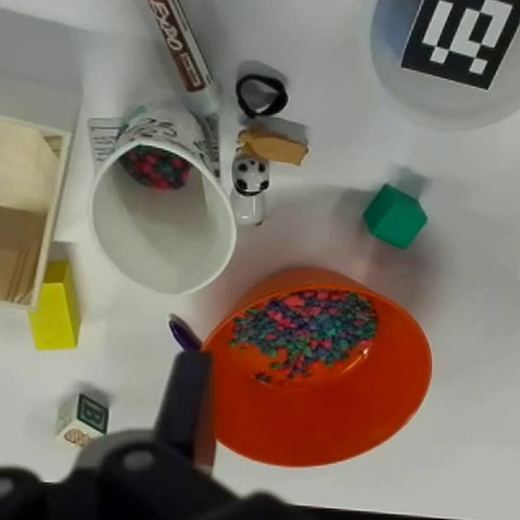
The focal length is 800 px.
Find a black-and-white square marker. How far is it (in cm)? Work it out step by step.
Location: (472, 9)
Edges: (416, 13), (509, 44)
Span in the image = sqrt((509 - 416)**2 + (44 - 13)**2) = 98 px
True span ~ 5.6 cm
Depth = focal length * true span / span in the image = 800 * 5.6 / 98 = 45.7 cm
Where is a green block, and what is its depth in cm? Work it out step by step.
Location: (394, 218)
Edges: (370, 201), (418, 231)
Span in the image = sqrt((418 - 370)**2 + (231 - 201)**2) = 57 px
True span ~ 4.0 cm
Depth = focal length * true span / span in the image = 800 * 4.0 / 57 = 56.1 cm
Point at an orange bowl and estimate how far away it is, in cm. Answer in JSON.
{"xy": [303, 421], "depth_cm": 65.6}
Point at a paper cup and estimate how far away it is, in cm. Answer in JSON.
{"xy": [163, 229], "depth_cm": 50.9}
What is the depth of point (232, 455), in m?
0.715
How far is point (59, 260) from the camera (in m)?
0.584
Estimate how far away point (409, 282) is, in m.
0.627
